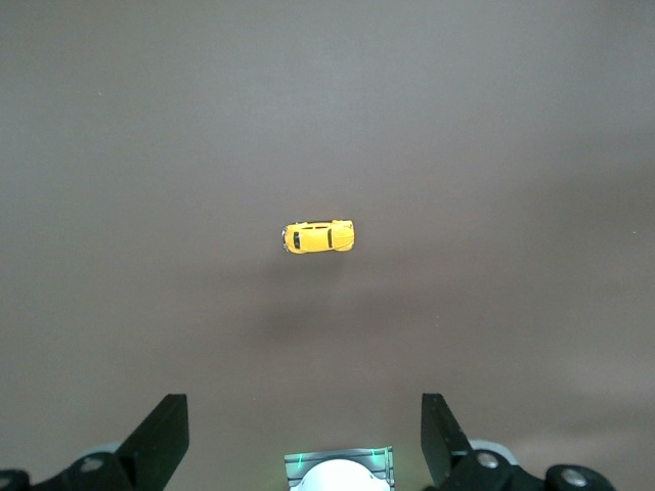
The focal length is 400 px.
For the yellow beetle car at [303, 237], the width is 4.4 cm.
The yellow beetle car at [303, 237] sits 59.0 cm from the camera.
